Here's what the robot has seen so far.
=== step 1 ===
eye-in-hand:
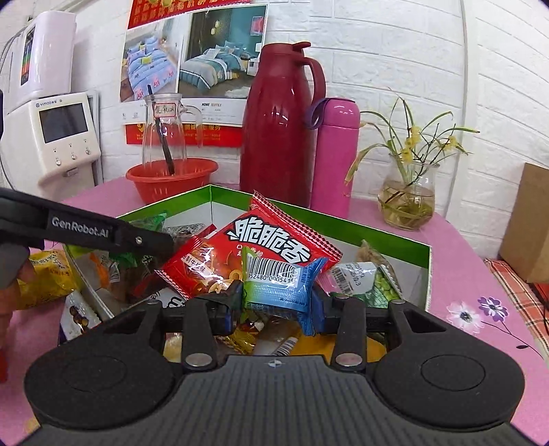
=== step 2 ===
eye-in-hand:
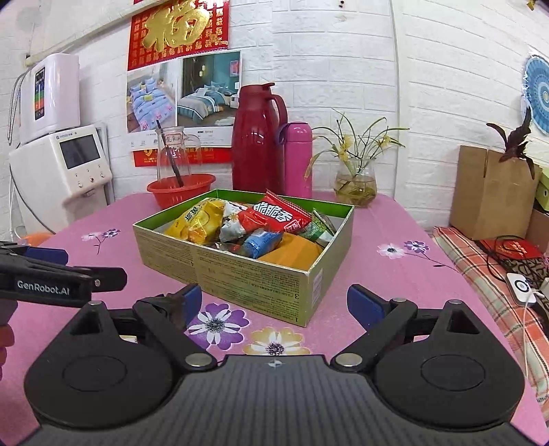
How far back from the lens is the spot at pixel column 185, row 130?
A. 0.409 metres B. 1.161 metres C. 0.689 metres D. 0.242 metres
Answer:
C.
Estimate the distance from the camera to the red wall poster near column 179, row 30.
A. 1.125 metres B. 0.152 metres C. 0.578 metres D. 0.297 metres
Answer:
C.
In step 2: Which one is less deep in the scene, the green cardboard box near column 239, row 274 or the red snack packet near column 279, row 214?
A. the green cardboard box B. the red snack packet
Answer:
A.
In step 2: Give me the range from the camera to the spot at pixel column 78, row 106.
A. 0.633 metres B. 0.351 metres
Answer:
A.
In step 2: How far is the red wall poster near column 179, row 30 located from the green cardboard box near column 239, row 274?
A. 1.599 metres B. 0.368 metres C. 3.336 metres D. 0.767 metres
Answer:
D.
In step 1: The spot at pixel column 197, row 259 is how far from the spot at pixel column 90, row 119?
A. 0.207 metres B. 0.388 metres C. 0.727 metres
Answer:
C.
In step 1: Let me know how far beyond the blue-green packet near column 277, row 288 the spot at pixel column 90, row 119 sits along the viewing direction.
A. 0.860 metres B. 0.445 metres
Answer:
B.
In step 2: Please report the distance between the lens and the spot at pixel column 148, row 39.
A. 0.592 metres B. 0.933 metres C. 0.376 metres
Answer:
A.
